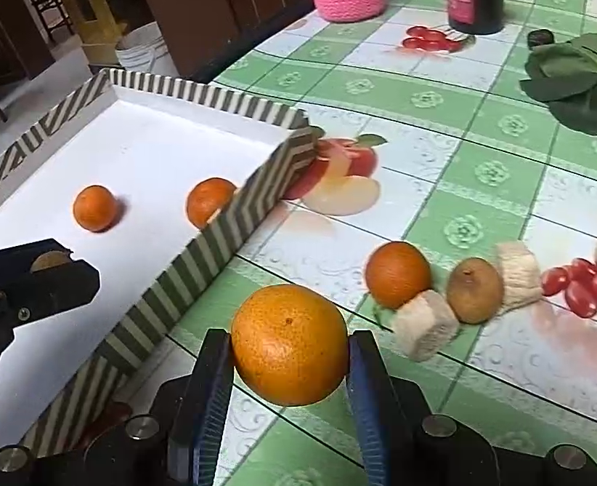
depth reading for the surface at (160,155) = 31.5 centimeters
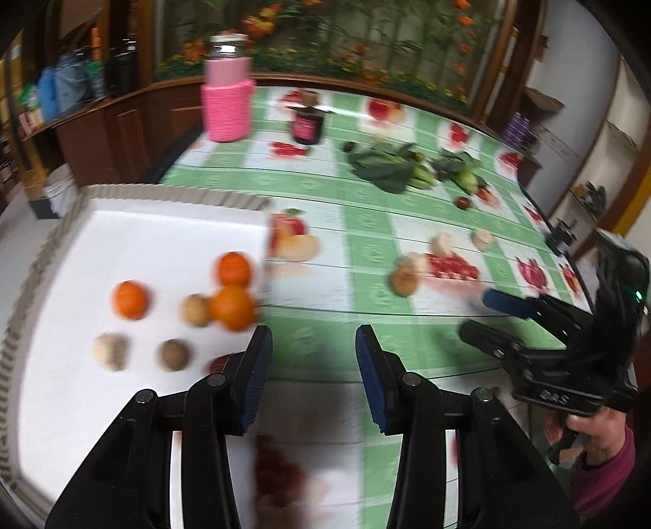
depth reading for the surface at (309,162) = 34.6 centimeters
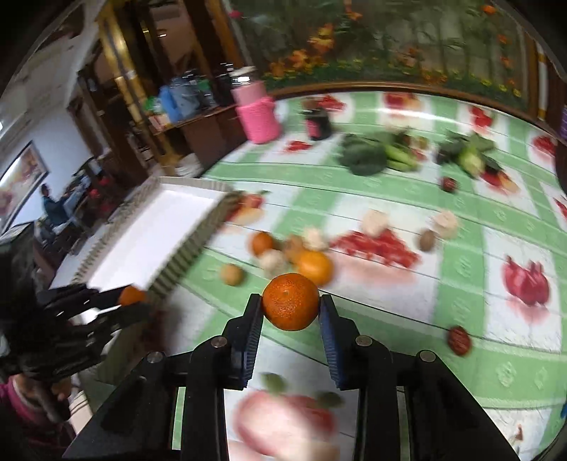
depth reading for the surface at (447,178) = 22.6 centimeters
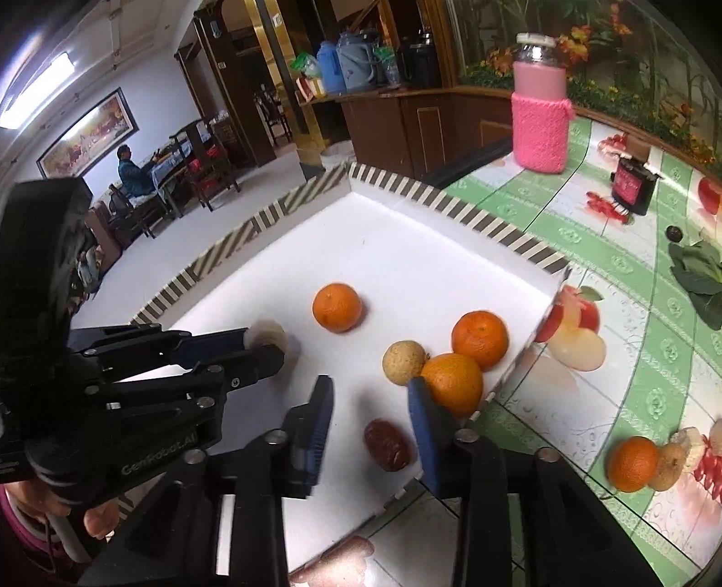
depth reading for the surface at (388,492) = 11.0 centimeters
